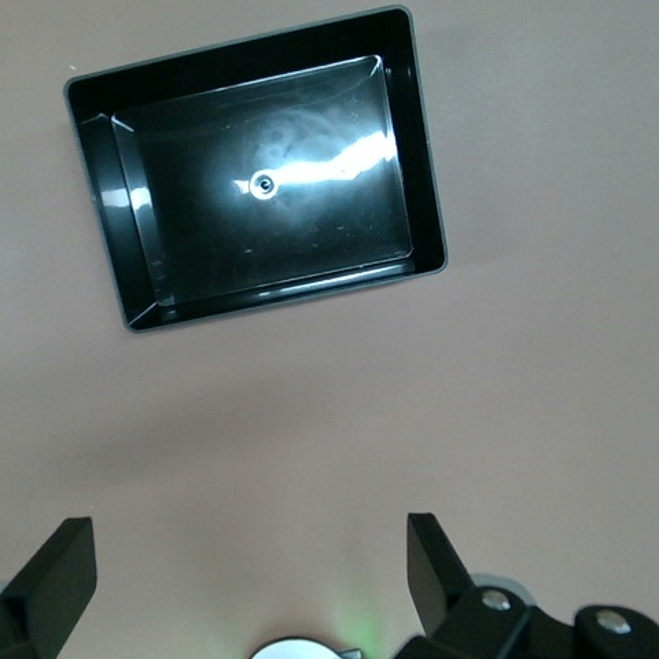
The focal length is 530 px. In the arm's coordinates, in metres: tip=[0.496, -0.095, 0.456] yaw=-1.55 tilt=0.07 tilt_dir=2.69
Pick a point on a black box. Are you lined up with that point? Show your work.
Black box: pixel (105, 206)
Spot straight below the gripper: (285, 311)
Offset right in the picture ≈ -0.179 m
Offset up in the picture ≈ 0.119 m
Picture right, in the arm's axes = (cos(yaw), sin(yaw)) = (cos(-1.55), sin(-1.55)) = (0.021, -1.000)
Picture up, in the arm's axes = (-sin(yaw), cos(yaw)) = (1.000, 0.021)
Move = offset right * picture right + offset up * picture up = -0.179 * (0.021, -1.000) + 0.119 * (1.000, 0.021) = (0.115, 0.181) m
Target = tip + move = (0.496, -0.095) + (0.115, 0.181) = (0.611, 0.086) m
Distance to move = sqrt(0.115^2 + 0.181^2) = 0.214 m
Lined up (within 0.02 m)? 0.214 >= 0.02, so no
